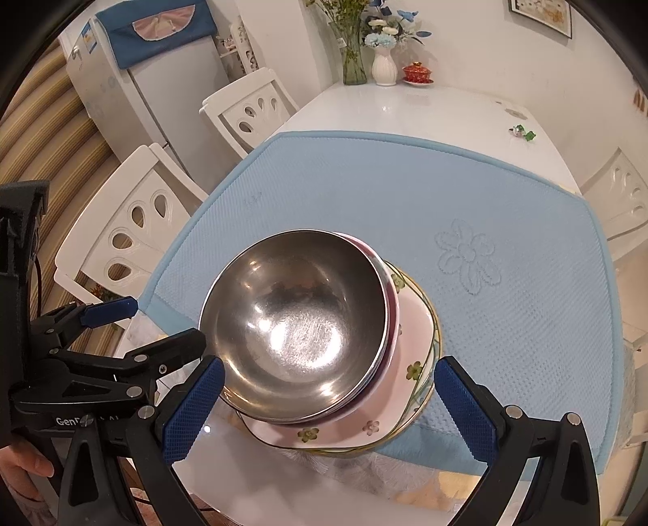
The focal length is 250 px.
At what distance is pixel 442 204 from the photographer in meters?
0.313

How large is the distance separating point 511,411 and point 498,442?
14 millimetres

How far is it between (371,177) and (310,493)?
0.420m

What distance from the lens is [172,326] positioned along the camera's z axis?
290mm

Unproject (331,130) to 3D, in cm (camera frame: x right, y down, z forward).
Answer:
(1.5, -33.7, 47.2)

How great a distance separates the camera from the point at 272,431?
0.161 metres

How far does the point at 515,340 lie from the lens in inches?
8.07

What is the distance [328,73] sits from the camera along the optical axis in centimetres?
64.7

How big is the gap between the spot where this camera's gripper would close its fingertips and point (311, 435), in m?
0.072

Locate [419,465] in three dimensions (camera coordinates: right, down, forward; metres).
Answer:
(0.085, 0.161, 0.171)

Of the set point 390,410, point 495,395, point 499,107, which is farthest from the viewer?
point 499,107

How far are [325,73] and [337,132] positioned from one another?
17.35 inches

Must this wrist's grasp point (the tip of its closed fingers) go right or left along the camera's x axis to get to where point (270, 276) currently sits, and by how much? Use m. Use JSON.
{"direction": "left", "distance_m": 0.039}

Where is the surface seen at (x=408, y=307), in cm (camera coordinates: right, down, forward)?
(6.2, 1.6, 18.1)

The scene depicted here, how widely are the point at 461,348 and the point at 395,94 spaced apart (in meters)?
0.729

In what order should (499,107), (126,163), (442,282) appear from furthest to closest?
(499,107) → (126,163) → (442,282)

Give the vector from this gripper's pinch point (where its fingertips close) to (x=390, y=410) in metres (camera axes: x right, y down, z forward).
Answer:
(0.042, 0.046, 0.019)

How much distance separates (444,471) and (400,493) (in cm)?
4.4

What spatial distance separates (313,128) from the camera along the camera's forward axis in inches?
19.67

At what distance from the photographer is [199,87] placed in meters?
0.715

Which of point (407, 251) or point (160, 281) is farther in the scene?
point (160, 281)

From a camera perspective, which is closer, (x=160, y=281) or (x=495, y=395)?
(x=495, y=395)

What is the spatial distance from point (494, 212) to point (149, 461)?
41.5 cm

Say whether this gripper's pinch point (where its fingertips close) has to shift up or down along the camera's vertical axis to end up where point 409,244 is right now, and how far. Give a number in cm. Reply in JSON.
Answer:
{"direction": "up", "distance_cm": 8.6}

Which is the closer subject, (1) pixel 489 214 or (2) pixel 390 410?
(2) pixel 390 410

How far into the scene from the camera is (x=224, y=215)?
381mm

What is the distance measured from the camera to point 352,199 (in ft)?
1.132
